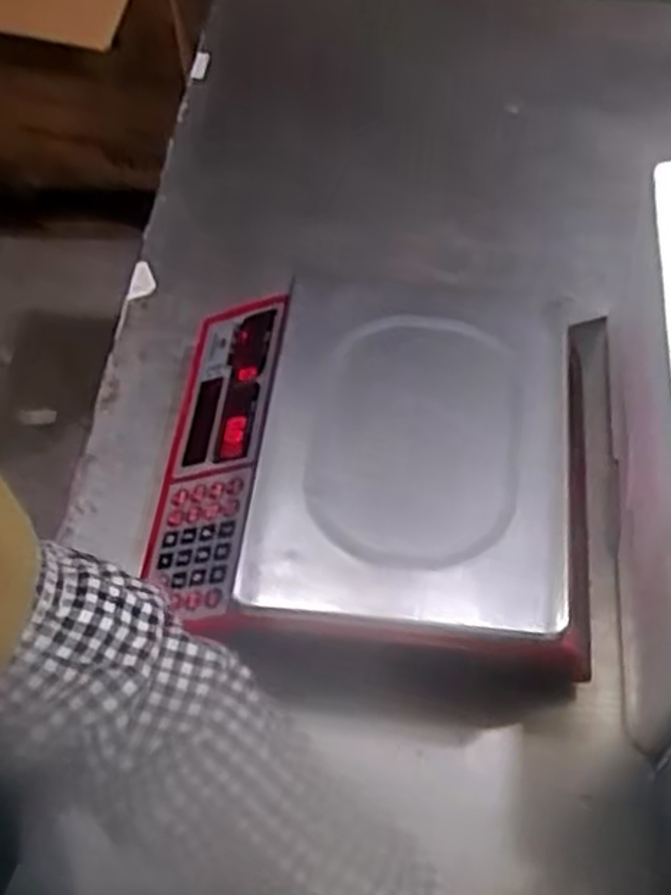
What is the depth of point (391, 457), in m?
0.677
